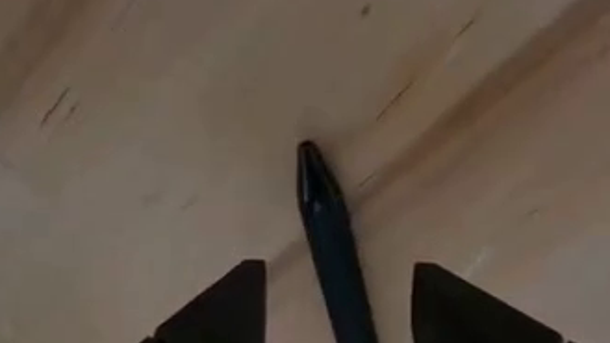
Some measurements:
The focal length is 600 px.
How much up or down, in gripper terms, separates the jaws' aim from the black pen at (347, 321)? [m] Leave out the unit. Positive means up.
-0.023
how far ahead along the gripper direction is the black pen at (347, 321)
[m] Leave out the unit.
0.026
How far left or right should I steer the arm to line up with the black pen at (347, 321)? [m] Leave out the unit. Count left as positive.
-0.003
